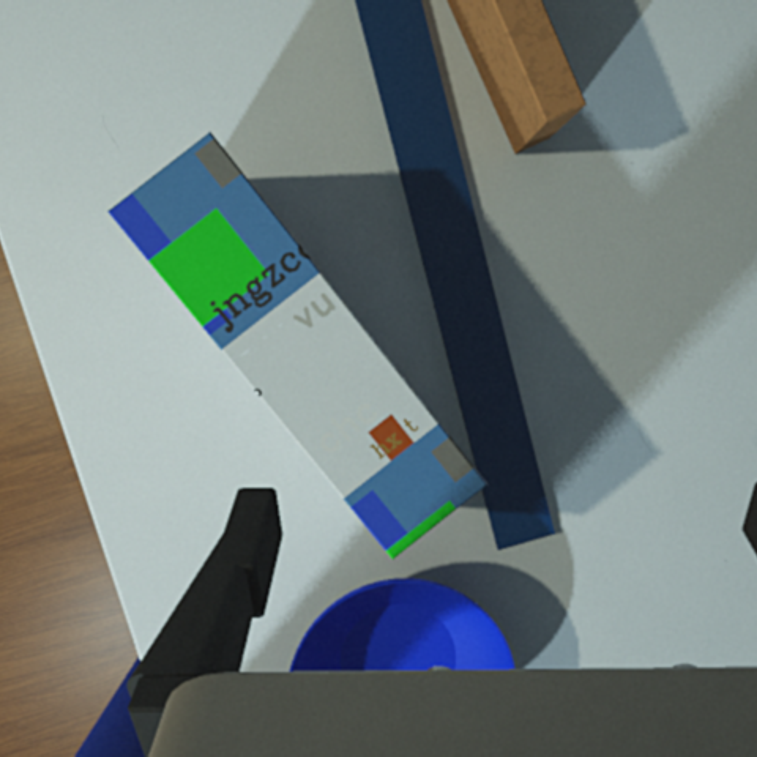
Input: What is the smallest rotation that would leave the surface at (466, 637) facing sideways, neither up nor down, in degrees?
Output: 50 degrees
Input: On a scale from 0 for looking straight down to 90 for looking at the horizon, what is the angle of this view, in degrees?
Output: 5 degrees
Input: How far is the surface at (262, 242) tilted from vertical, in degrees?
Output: 90 degrees
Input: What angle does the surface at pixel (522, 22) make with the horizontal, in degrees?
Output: 0 degrees
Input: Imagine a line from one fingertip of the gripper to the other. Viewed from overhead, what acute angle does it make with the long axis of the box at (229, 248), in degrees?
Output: 53 degrees
